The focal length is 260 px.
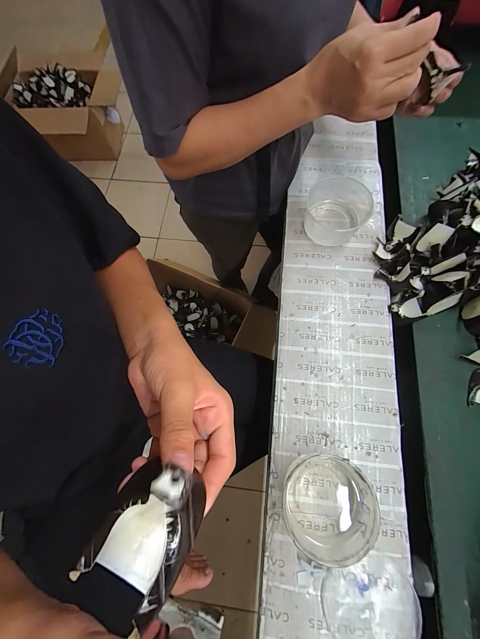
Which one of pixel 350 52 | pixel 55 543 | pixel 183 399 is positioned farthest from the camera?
pixel 55 543

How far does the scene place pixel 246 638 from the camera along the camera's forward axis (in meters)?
1.00

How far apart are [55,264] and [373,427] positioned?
46.2 centimetres

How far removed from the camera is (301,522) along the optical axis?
36.4 cm

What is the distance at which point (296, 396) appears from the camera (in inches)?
16.71

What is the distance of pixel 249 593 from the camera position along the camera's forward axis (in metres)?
1.04

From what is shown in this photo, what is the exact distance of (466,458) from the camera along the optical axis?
1.347 ft

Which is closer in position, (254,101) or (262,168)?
(254,101)

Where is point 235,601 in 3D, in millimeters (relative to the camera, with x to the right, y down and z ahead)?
(-18, 1129, 1036)

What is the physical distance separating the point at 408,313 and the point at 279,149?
1.255 ft

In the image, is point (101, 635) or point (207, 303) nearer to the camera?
point (101, 635)

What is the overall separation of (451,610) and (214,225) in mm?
771

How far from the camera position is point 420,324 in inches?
18.52

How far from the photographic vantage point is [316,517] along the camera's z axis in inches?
14.39

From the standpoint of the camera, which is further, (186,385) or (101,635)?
(101,635)

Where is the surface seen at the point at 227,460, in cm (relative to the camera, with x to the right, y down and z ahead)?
(-0.9, 10.2, 18.7)

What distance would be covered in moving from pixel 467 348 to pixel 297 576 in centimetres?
45.2

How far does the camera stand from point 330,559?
0.31 meters

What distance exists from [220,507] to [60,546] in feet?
2.88

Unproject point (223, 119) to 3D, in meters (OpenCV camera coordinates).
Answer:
(-0.023, -0.275, 0.356)

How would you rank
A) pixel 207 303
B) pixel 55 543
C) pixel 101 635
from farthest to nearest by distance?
pixel 207 303 → pixel 55 543 → pixel 101 635

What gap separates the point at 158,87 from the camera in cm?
33.2
